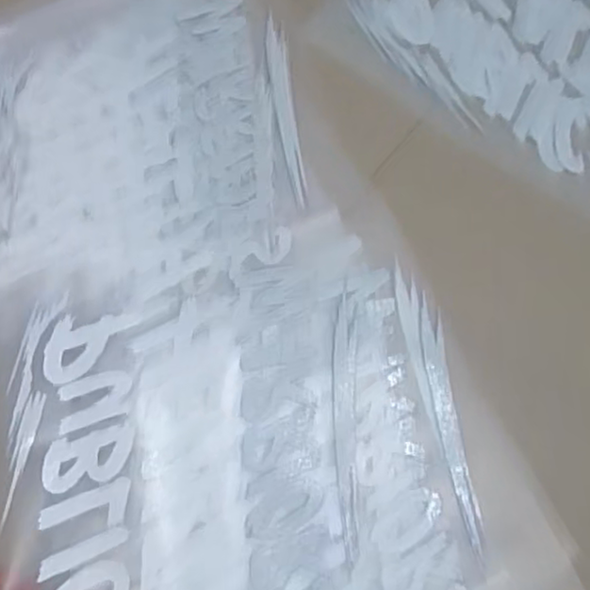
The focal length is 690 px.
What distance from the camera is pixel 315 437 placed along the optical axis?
19.18 inches

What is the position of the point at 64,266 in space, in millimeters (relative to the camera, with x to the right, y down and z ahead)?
(-179, -23, 515)

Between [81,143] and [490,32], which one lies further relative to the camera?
[490,32]

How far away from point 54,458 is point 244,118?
0.309 meters

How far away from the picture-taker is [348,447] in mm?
487

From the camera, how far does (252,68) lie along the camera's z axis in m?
0.588

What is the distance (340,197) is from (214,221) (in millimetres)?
99

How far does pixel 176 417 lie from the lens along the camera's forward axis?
1.594 ft

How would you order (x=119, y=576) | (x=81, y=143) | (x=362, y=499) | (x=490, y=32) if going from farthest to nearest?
1. (x=490, y=32)
2. (x=81, y=143)
3. (x=362, y=499)
4. (x=119, y=576)

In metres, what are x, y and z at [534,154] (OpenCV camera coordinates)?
(0.188, -0.112, 0.585)

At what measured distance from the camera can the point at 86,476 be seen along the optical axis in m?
0.441

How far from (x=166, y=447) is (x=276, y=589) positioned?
12.0cm

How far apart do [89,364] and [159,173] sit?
168 mm

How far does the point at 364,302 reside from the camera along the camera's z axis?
20.52 inches

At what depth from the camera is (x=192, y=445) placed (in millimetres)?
481

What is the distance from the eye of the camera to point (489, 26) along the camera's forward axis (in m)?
0.622

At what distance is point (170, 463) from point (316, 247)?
7.62 inches

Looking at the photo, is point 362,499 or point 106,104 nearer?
point 362,499

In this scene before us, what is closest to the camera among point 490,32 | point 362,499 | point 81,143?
point 362,499

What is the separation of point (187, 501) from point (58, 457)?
9.3cm

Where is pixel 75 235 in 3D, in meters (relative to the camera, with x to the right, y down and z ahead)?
(-0.174, -0.048, 0.528)

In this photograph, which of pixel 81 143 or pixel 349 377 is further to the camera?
pixel 81 143

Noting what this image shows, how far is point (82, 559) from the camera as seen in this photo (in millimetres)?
420
